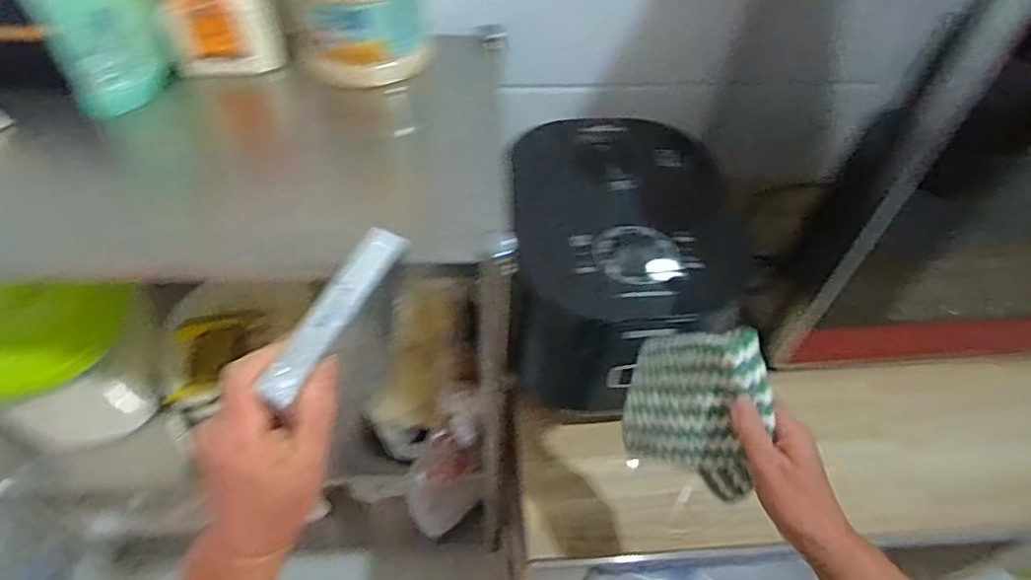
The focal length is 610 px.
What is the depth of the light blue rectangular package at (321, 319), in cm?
34.2
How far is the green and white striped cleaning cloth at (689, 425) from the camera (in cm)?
47.4
